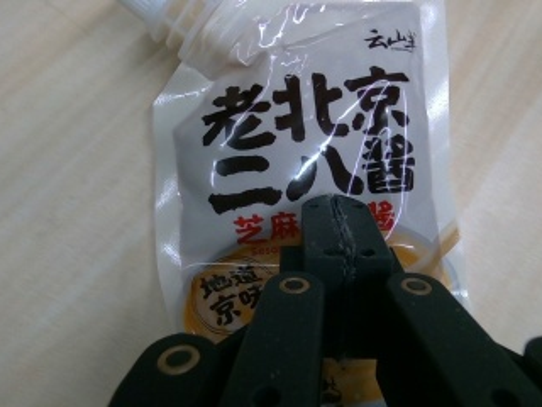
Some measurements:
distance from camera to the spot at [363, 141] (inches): 4
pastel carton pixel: not visible
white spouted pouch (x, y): [297, 119]
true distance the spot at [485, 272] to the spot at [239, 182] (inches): 3
